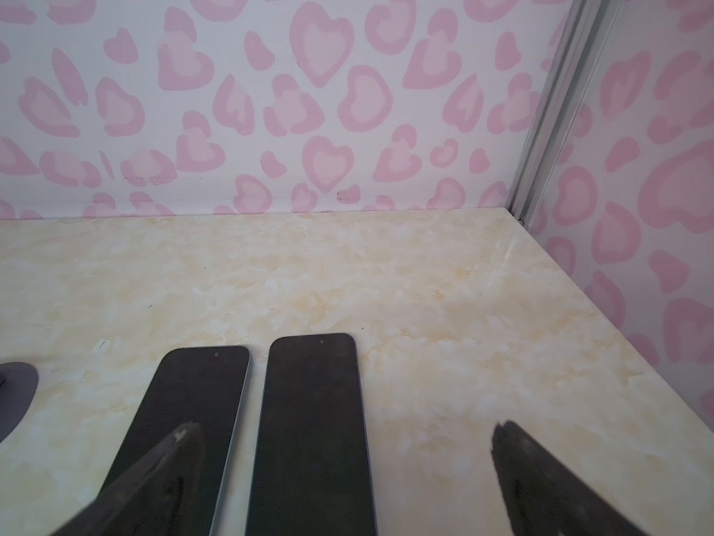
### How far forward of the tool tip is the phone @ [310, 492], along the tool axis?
Approximately 0.039 meters

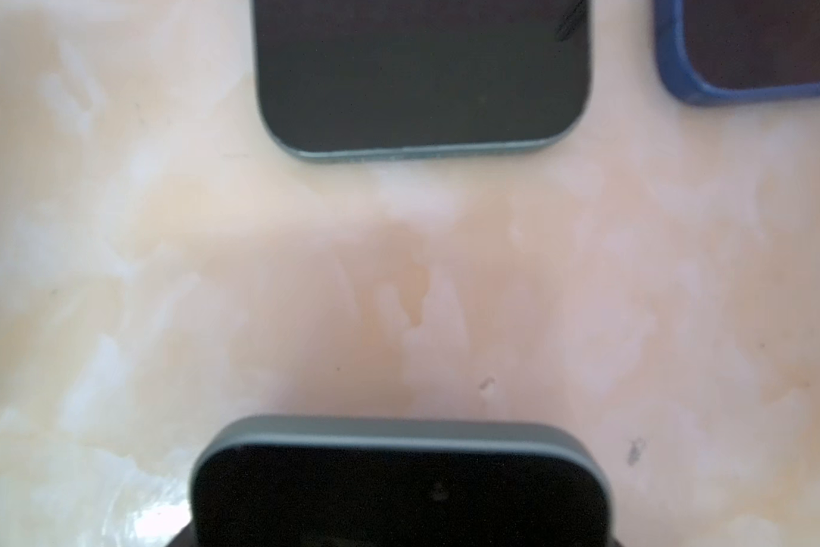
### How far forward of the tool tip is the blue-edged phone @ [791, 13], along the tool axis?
Approximately 0.034 meters

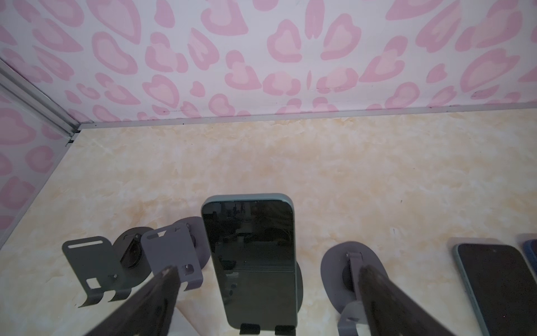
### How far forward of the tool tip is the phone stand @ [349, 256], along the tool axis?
Approximately 0.110 meters

